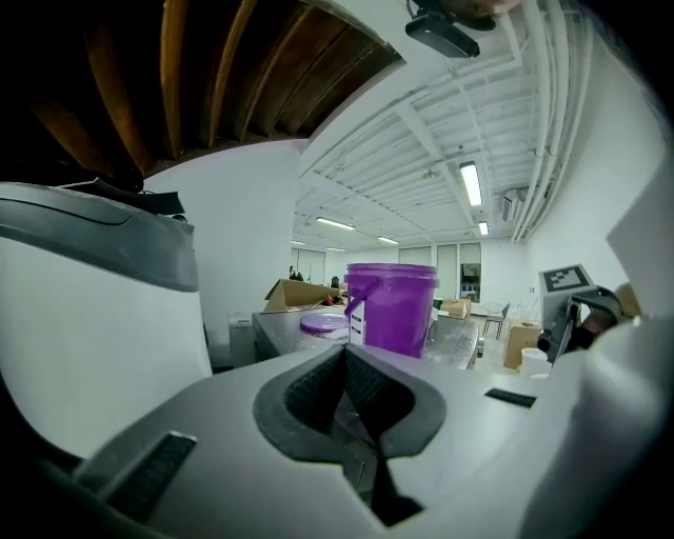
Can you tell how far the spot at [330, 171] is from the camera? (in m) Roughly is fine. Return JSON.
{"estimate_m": 2.2}
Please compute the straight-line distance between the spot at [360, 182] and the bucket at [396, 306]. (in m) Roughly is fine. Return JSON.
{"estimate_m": 2.8}
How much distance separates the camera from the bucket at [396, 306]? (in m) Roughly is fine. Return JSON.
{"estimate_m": 0.2}
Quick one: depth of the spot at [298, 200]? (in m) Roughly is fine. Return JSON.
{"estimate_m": 3.2}
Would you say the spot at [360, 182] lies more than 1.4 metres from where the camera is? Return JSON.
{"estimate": true}
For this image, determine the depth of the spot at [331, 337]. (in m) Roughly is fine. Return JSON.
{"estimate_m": 0.3}
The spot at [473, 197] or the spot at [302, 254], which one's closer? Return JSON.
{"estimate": "spot at [473, 197]"}
